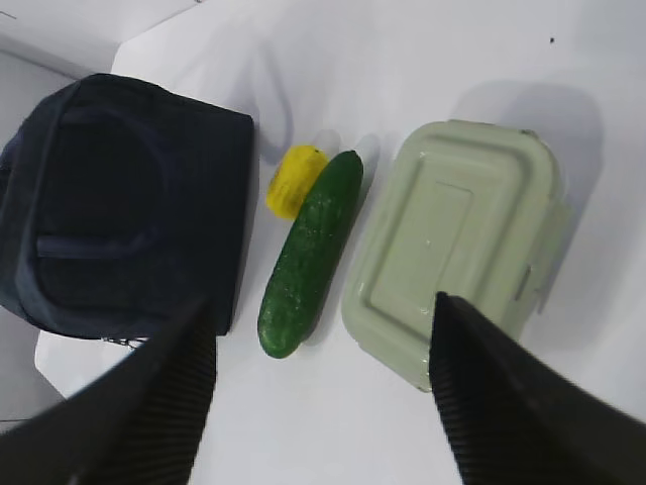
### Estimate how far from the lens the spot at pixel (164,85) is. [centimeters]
Roughly 73.2cm.

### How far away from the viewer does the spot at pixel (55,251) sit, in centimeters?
I'd estimate 36.7cm.

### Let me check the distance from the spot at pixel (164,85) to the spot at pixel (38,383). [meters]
I get 0.631m.

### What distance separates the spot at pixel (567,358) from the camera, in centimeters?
The depth is 26.9cm.

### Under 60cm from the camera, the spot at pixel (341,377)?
Yes.

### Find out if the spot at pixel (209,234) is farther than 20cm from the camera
Yes.

